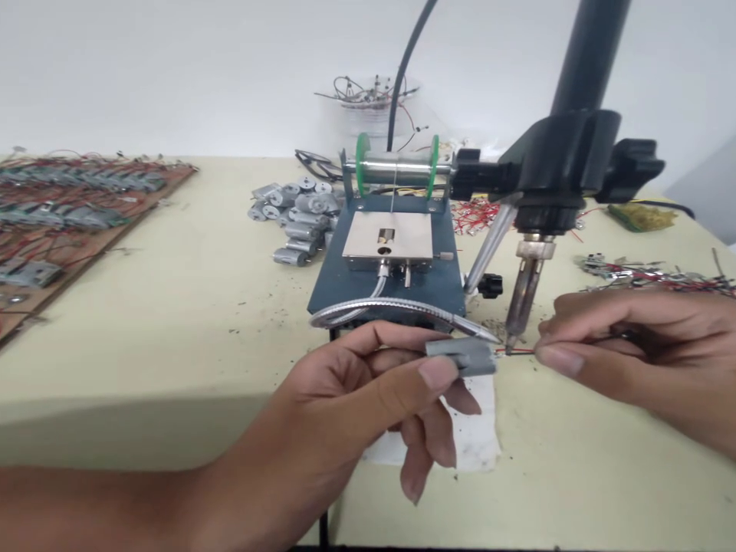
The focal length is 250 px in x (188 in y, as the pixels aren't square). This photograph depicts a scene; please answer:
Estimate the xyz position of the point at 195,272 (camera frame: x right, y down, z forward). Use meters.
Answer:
(-0.194, -0.006, 0.308)

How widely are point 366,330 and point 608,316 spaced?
0.389 feet

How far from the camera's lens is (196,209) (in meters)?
0.39

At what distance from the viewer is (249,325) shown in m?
0.25

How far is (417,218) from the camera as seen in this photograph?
18.9cm

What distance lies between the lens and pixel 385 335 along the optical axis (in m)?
0.14

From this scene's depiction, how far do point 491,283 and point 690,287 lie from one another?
0.23 m

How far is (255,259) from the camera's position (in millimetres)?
317

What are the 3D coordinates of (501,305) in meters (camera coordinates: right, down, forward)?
(0.136, 0.040, 0.243)

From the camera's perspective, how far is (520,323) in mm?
99

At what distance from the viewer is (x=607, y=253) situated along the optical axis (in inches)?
10.59

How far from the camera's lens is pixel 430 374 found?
0.347 feet

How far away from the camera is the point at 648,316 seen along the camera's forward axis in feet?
0.32

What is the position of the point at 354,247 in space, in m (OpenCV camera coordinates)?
(-0.009, -0.028, 0.184)
